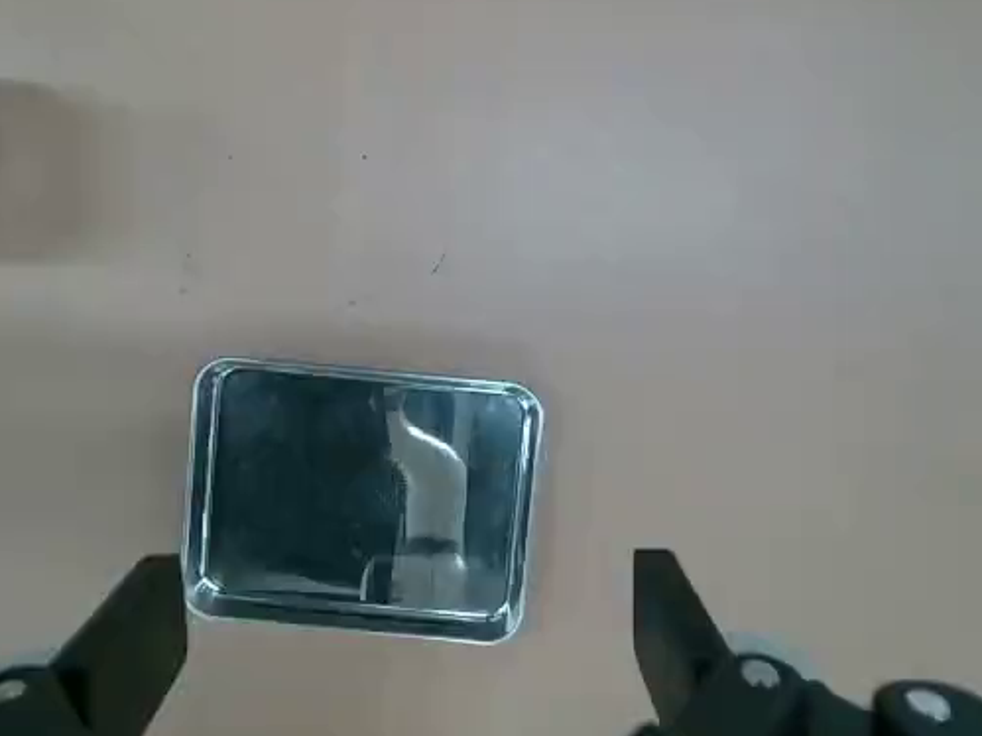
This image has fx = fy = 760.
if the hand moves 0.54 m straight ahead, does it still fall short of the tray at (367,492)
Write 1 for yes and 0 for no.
0
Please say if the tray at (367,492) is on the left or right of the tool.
Left.
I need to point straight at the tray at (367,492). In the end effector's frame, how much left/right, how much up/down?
0.062 m to the left, 0.151 m down.
